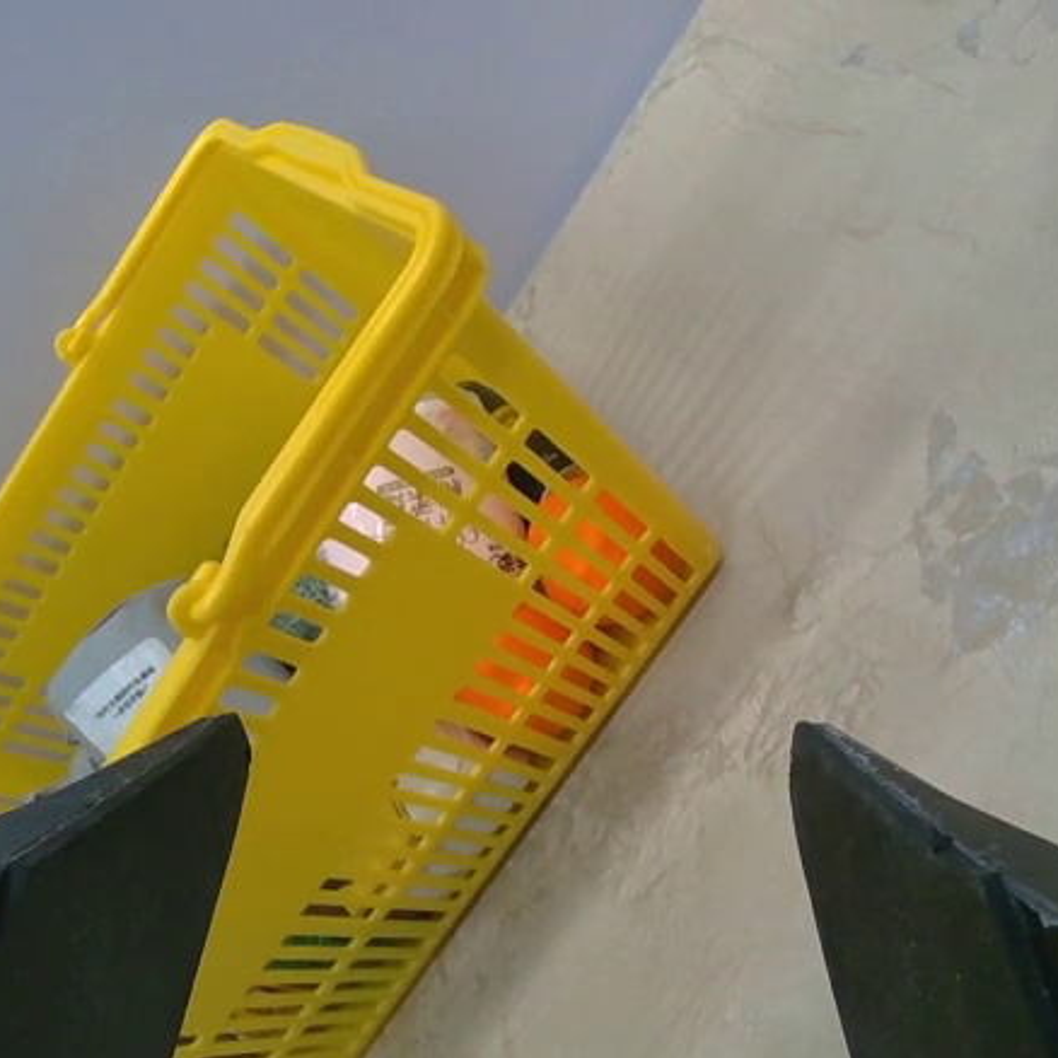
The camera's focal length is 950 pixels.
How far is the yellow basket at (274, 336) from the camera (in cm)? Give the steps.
Real size ≈ 35.4 cm
Edges: (14, 470), (524, 825)
Size in pixels = sqrt((524 - 14)^2 + (825 - 470)^2) = 621 px
Distance from the camera = focal length * real size / size in pixels = 950 * 35.4 / 621 = 54.2 cm
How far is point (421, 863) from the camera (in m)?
0.453
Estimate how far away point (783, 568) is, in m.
0.456
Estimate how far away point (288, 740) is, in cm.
36.4
